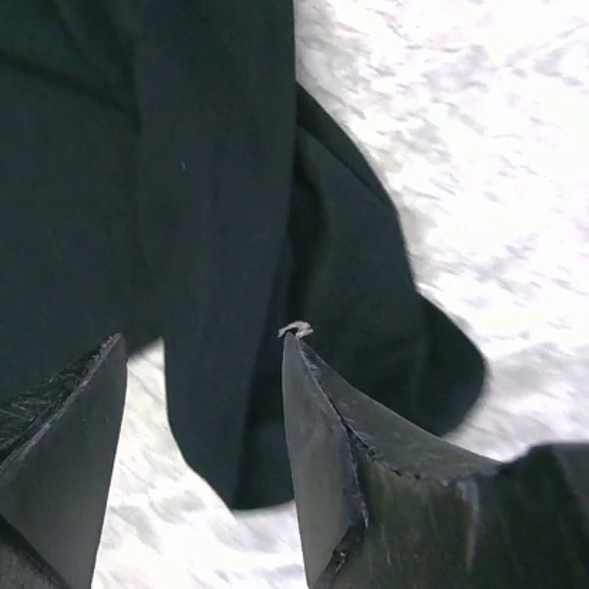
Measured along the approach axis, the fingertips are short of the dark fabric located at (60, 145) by 6 in.
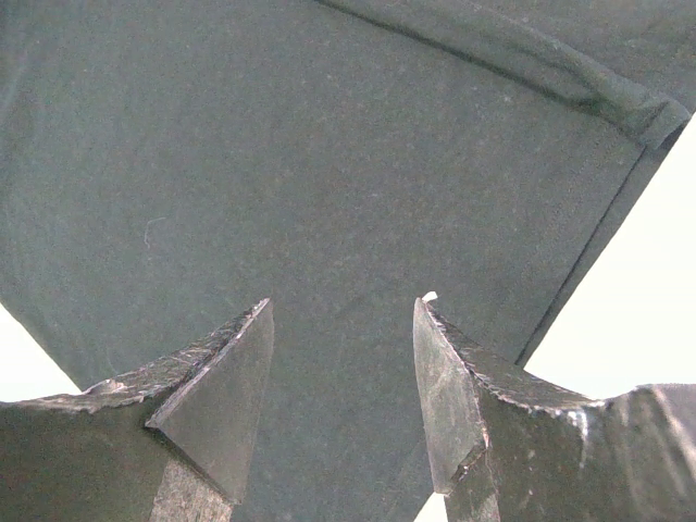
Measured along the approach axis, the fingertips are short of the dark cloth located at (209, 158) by 7 in.
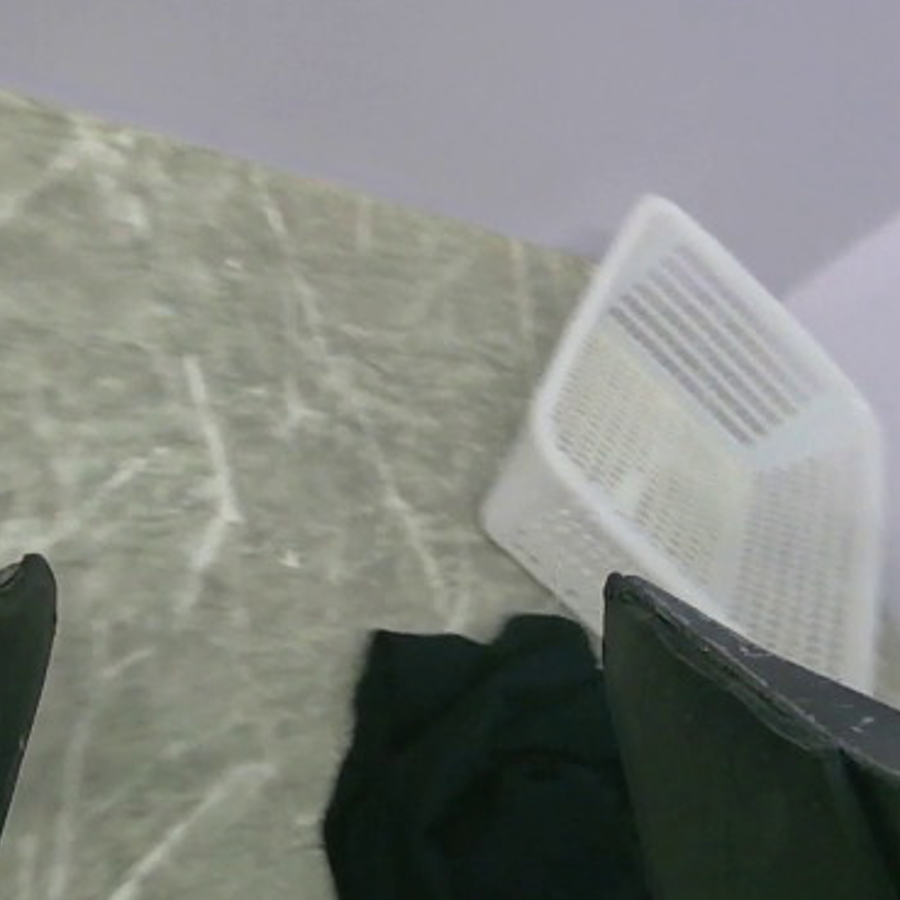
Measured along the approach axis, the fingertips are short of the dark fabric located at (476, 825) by 3 in.
